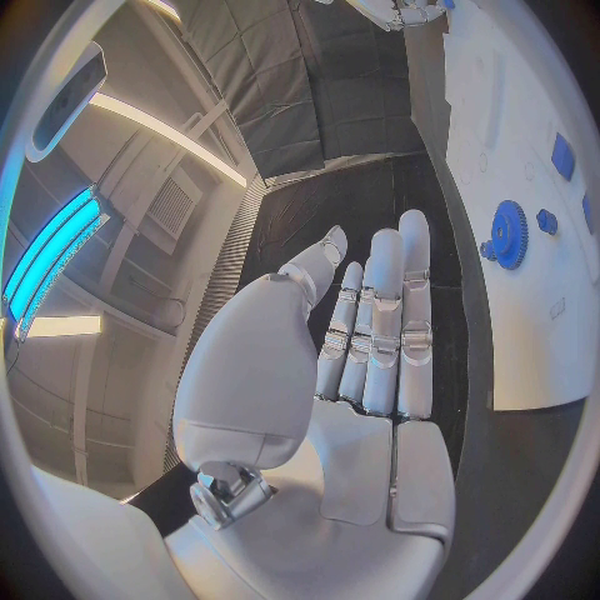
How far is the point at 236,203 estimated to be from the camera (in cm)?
161.7

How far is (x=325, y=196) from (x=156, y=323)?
171.3 centimetres

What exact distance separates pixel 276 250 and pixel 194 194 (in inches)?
56.60

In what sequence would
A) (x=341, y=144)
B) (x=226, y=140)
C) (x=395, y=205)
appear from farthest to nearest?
(x=226, y=140), (x=341, y=144), (x=395, y=205)

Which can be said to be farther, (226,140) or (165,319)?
(226,140)

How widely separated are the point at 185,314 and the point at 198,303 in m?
0.17

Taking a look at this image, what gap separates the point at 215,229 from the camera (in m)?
1.67

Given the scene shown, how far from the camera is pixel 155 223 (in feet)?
4.10

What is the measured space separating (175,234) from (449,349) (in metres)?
2.29

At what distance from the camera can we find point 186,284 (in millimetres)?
1411

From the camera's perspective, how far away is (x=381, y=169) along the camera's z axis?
2.917ft

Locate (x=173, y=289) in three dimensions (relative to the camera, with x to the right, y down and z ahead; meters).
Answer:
(-1.304, -0.103, 1.411)

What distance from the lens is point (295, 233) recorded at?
102.1cm

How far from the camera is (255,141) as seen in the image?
1.03m

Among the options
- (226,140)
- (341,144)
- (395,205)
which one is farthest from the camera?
(226,140)

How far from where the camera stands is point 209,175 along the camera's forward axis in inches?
68.79

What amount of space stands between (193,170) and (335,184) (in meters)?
1.71

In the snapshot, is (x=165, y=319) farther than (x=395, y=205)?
Yes

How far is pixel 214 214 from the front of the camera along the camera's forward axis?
1.77 m

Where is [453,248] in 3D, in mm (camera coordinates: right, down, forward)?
(700, -202, 590)

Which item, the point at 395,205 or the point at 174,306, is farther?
the point at 174,306

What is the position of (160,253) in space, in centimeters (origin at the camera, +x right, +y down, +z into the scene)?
(-146.7, -40.5, 135.8)

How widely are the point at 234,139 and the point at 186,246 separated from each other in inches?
64.20
